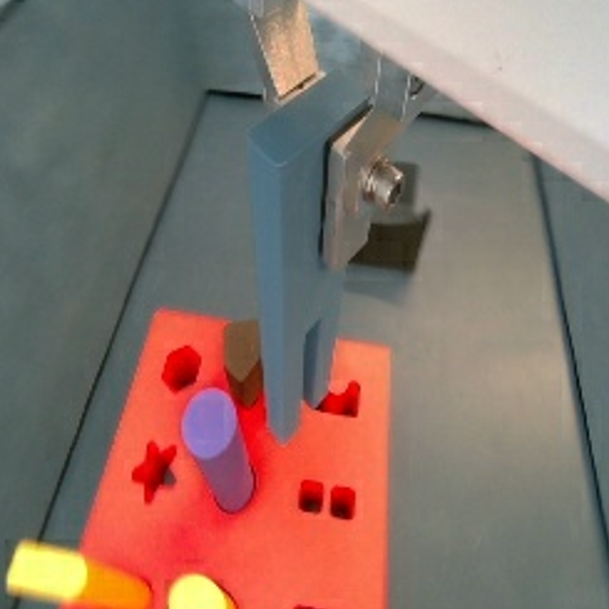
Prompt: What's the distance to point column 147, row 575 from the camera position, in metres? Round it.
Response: 0.28

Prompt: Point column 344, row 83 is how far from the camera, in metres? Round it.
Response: 0.12

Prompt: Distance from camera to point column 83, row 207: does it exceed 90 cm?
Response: No

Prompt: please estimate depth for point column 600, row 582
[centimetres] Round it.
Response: 33

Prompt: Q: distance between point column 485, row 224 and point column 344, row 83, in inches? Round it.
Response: 17

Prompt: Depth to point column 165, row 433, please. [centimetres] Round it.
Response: 33

